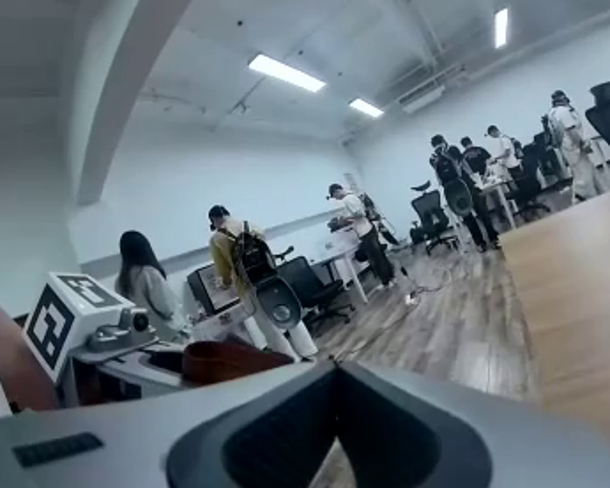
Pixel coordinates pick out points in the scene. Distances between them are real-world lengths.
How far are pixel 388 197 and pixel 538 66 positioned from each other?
401.0cm

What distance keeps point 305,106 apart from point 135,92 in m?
3.576

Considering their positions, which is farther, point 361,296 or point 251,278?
point 361,296

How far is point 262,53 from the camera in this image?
2.301 meters

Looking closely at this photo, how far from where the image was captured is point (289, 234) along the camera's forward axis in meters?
3.909

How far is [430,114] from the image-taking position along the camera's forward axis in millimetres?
4634

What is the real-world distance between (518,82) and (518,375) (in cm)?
531.8

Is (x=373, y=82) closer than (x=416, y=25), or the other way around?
(x=416, y=25)

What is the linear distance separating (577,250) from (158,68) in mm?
3498

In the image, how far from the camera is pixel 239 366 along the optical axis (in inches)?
7.25

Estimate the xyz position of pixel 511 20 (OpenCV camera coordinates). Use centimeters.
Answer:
(349.9, -390.7, 291.8)

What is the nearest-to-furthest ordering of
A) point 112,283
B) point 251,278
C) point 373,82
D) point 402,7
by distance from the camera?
point 251,278, point 112,283, point 402,7, point 373,82

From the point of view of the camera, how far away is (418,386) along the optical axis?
7.7 centimetres

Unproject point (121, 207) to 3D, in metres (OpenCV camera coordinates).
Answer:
(-1.845, -0.340, 2.429)

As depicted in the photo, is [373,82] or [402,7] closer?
[402,7]

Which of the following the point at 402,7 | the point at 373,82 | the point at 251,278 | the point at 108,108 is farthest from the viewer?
the point at 373,82

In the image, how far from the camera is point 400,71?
13.818 feet

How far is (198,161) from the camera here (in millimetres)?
3228

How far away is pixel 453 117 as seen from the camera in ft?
14.442

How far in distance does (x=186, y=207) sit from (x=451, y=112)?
4.945 meters

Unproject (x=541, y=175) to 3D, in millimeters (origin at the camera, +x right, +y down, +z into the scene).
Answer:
(4157, -1178, 3570)

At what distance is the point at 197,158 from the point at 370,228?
2.560 meters

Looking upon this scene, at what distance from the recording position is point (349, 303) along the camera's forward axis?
12.337 ft
